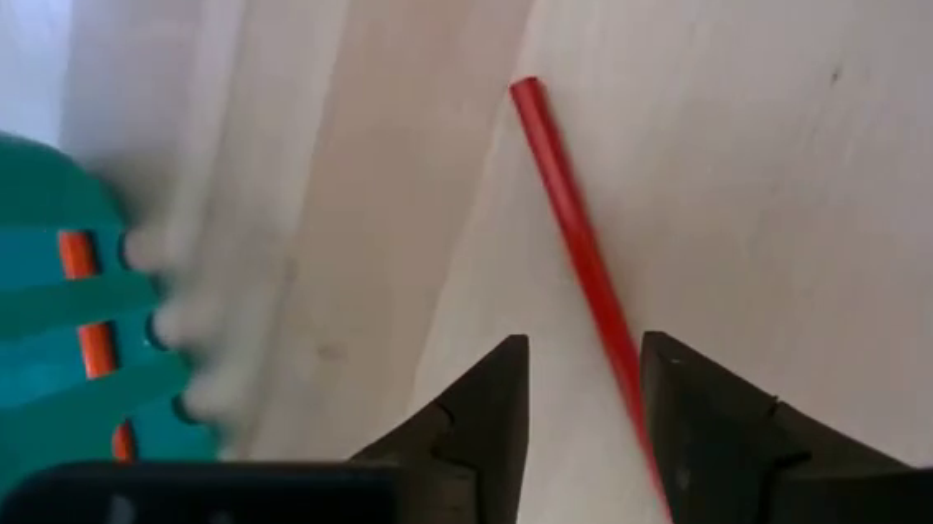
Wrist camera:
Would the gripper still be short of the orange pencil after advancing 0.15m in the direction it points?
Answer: No.
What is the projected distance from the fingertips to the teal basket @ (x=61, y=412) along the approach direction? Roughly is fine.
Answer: 0.01m forward.
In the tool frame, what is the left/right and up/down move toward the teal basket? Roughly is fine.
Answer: Jog 0.12m left and 0.02m down.
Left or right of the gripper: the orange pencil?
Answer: Easy: left.
